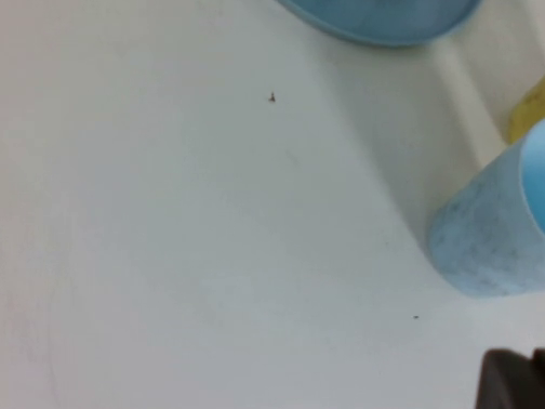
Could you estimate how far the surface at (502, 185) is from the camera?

29.4 cm.

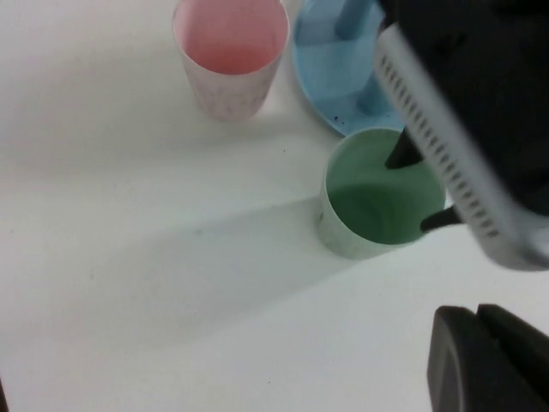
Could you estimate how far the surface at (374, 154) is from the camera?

35.6 cm.

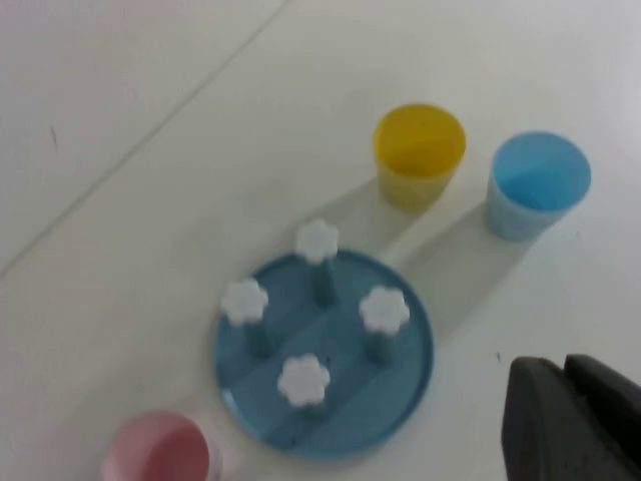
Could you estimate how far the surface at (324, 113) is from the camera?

63.9 cm.

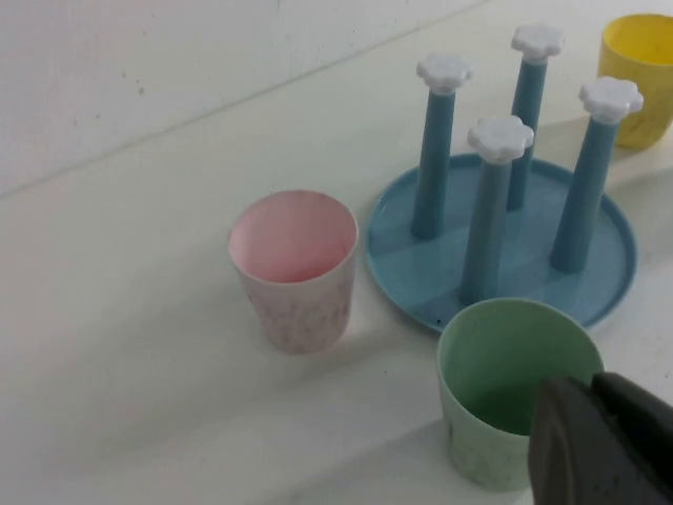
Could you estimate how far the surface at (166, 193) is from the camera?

54.3 cm.

